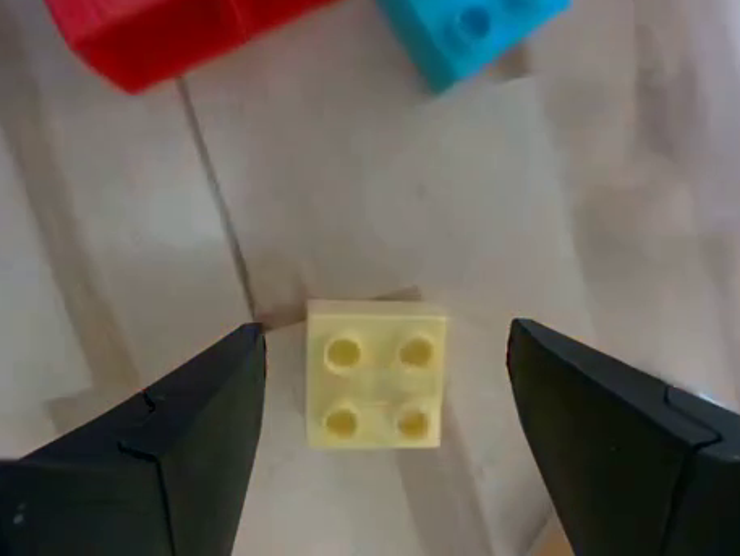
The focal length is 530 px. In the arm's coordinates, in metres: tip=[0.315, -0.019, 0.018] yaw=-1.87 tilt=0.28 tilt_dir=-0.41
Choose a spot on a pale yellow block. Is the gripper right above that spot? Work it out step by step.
Pale yellow block: pixel (378, 372)
Where the gripper would land: (390, 337)
Error right in the image ≈ -0.003 m
Error up in the image ≈ -0.008 m
Image right, in the arm's axes = (cos(yaw), sin(yaw)) = (cos(-1.87), sin(-1.87)) = (-0.295, -0.956)
Image up, in the arm's axes = (-sin(yaw), cos(yaw)) = (0.956, -0.295)
Move = error right × image right + error up × image up = -0.003 × (-0.295, -0.956) + (-0.008) × (0.956, -0.295) = (-0.007, 0.005) m
Goal = tip + move = (0.315, -0.019) + (-0.007, 0.005) = (0.308, -0.014) m
Distance to move = √((-0.007)² + 0.005²) = 0.009 m
Lined up (within 0.02 m)? 0.009 < 0.02, so yes
